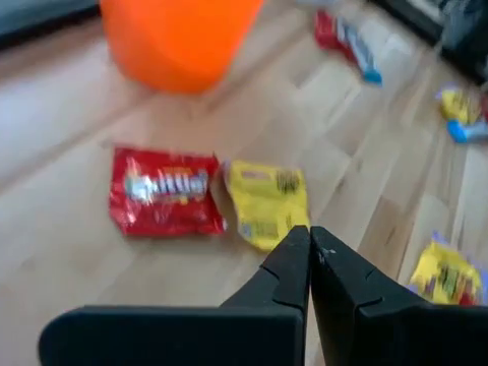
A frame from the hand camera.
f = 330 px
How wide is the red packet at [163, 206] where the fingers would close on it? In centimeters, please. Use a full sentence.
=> Edge to edge, the red packet at [163, 206] spans 7.0 centimeters.
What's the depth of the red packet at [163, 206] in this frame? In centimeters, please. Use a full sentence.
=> In camera coordinates, the red packet at [163, 206] has a depth of 22.7 centimeters.
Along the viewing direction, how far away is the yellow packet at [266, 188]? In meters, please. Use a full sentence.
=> From the lens, the yellow packet at [266, 188] is about 0.269 meters away.
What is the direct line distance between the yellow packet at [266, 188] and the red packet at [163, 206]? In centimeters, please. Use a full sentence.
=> The segment joining the yellow packet at [266, 188] and the red packet at [163, 206] has a length of 8.2 centimeters.
